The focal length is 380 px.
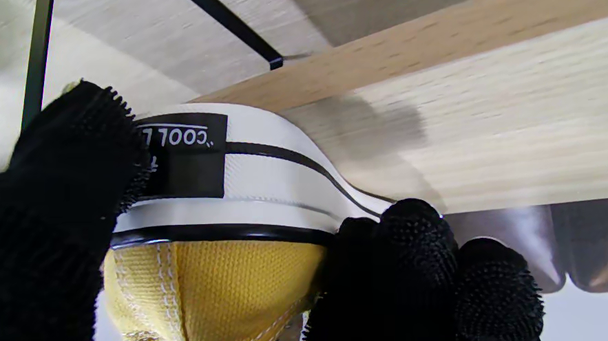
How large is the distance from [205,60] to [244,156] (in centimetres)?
29.5

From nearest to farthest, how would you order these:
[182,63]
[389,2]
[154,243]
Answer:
[154,243]
[389,2]
[182,63]

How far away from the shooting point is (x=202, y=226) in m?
0.089

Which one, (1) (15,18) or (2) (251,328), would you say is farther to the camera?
(1) (15,18)

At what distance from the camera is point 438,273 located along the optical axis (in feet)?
0.300

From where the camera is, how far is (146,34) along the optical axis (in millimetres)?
328

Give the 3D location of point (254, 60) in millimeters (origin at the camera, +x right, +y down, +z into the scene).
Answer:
(-46, -101, 359)

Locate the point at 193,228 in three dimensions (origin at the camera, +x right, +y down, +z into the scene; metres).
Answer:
(-0.026, 0.014, 0.089)

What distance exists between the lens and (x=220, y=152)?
9.5 centimetres

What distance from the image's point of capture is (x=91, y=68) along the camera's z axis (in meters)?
0.381

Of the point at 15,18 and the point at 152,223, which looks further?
the point at 15,18

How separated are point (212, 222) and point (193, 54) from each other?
0.300 meters

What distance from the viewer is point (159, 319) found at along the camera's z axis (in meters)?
0.088

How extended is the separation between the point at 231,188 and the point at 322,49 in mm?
271

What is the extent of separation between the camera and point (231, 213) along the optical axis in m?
0.091

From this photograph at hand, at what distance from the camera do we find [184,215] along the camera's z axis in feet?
0.294

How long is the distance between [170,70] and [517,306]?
0.372 m

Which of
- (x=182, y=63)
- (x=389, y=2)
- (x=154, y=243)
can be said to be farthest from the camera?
(x=182, y=63)

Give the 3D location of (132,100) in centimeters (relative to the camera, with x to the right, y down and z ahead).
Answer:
(-20.2, -8.2, 44.9)

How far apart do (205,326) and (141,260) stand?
0.072ft

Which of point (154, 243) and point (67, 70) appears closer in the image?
point (154, 243)

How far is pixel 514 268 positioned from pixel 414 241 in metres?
0.024

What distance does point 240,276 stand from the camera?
90 millimetres
